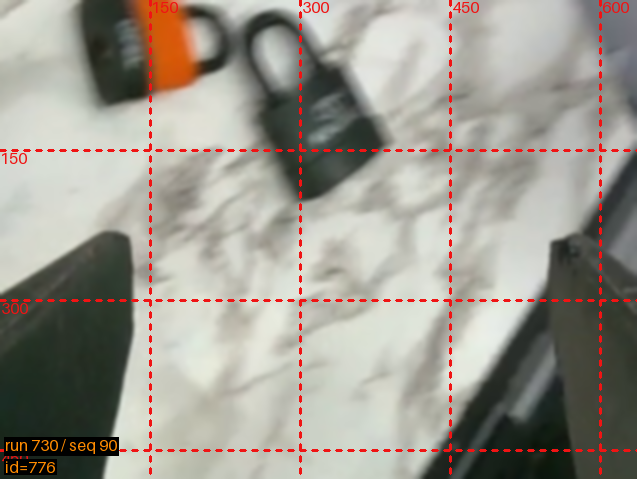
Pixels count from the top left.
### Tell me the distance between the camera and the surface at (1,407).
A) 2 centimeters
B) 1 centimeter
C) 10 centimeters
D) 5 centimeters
C) 10 centimeters

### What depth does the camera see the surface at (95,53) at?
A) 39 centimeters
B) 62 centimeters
A) 39 centimeters

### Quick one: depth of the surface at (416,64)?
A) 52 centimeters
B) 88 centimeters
A) 52 centimeters

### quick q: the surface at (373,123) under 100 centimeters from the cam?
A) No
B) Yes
B) Yes

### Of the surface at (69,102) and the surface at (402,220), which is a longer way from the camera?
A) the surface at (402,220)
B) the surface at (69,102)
A) the surface at (402,220)

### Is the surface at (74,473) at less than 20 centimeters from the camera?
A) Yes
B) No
A) Yes

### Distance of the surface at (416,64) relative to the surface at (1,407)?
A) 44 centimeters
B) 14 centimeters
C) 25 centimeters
A) 44 centimeters

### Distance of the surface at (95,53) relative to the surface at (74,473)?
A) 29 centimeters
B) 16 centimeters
A) 29 centimeters

